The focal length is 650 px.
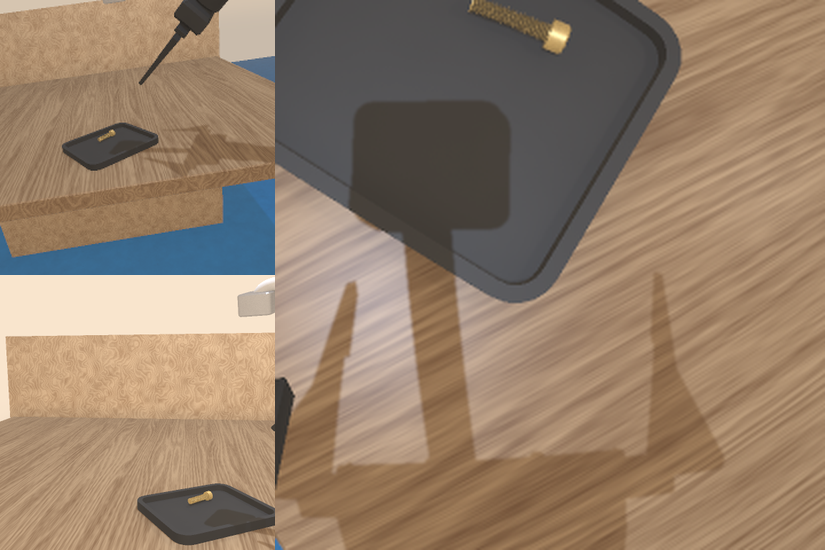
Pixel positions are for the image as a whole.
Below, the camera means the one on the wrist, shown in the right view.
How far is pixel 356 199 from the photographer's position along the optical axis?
22.8cm

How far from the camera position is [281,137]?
9.02 inches

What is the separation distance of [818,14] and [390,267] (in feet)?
0.758

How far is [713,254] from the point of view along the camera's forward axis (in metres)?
0.274

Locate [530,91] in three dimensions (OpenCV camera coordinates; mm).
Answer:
(-7, -72, 250)

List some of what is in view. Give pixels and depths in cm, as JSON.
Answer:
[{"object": "tray", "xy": [450, 85], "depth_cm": 24.3}, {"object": "bolt", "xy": [526, 25], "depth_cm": 24.0}]

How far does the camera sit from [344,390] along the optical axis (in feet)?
0.792

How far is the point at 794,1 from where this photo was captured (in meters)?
0.280

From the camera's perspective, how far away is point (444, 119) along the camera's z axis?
243 mm

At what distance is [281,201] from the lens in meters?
0.233

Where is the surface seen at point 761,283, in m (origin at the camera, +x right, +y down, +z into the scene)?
(0.094, 0.004, 0.280)

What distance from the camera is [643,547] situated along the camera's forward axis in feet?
0.894
